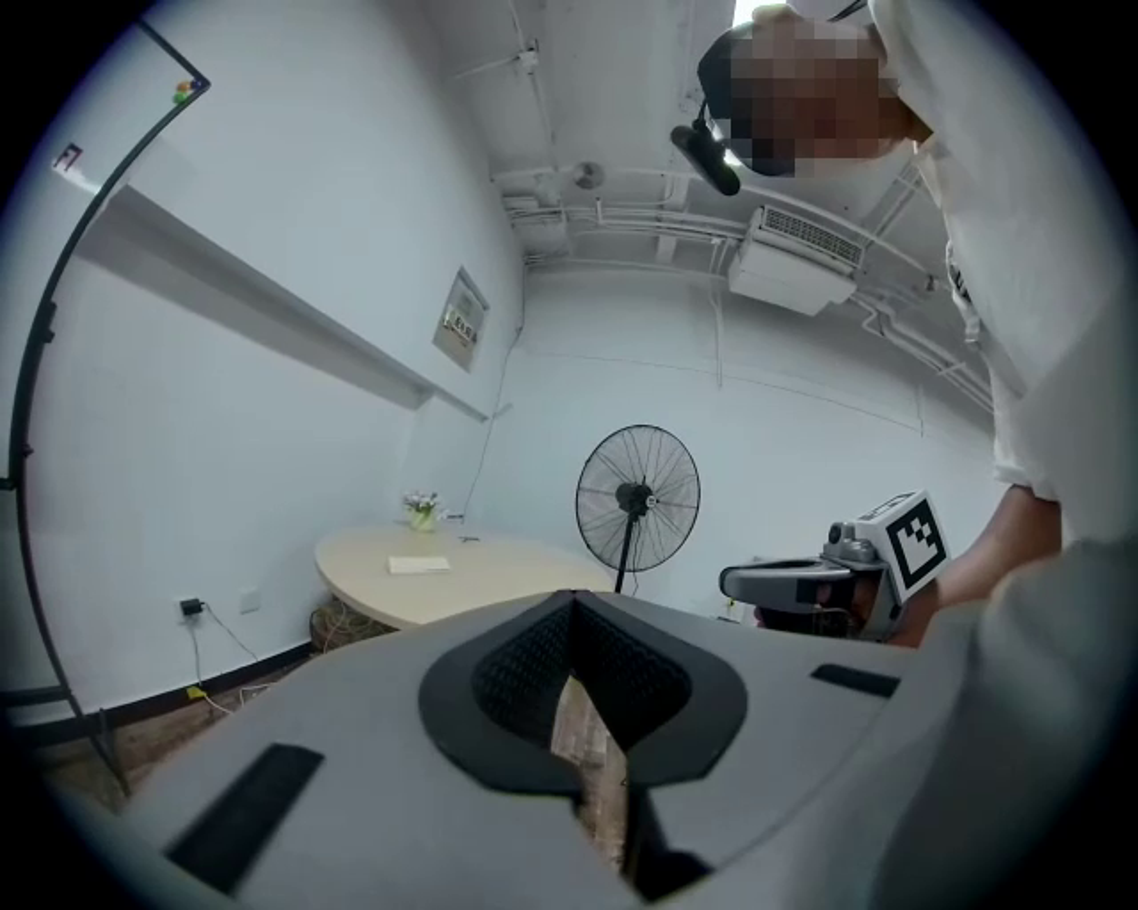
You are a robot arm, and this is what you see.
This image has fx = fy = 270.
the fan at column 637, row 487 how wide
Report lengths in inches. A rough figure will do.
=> 28 inches.
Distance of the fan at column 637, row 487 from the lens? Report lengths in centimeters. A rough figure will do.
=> 142 centimeters.
